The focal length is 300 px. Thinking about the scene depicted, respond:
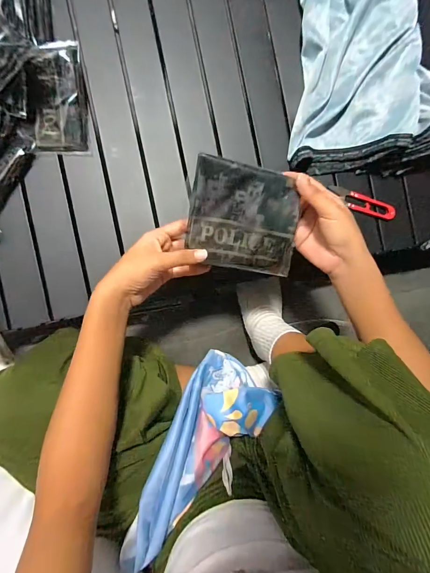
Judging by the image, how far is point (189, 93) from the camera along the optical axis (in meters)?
0.465

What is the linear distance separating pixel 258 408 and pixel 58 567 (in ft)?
0.967

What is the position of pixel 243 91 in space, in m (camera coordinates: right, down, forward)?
(0.044, -0.305, 0.476)

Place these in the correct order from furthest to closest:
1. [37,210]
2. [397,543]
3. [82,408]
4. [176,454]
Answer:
[37,210], [176,454], [82,408], [397,543]

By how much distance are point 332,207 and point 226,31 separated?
1.170 ft

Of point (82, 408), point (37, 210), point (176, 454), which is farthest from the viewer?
point (37, 210)

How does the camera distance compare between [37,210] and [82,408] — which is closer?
[82,408]

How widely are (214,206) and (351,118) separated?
30.9 centimetres

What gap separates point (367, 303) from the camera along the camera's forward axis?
350mm

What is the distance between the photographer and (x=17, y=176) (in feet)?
1.408

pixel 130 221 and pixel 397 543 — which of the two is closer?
pixel 397 543

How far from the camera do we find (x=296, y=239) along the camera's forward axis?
1.246 ft

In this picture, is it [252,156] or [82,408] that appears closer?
[82,408]

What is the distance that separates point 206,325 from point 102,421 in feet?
0.845

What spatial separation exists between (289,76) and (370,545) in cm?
58.9

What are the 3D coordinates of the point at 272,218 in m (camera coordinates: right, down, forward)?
(0.065, -0.076, 0.340)

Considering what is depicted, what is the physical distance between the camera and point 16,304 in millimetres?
434

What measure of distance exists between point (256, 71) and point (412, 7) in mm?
237

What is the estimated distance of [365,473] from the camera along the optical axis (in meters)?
0.238

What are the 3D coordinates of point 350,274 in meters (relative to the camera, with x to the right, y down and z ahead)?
(0.155, -0.014, 0.347)

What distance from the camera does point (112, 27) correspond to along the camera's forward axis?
454 mm

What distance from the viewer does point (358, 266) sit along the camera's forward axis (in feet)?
1.121

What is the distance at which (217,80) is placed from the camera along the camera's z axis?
47.0cm
